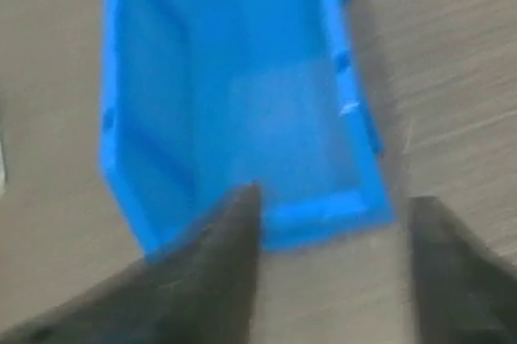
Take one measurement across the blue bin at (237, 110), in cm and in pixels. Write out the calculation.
Actual span ~ 14.8 cm
Edges: (103, 91), (348, 41)
Apparent span = sqrt((348 - 103)**2 + (91 - 41)**2) = 250 px
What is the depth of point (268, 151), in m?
0.51
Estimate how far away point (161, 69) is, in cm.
49.8
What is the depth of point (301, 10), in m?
0.55
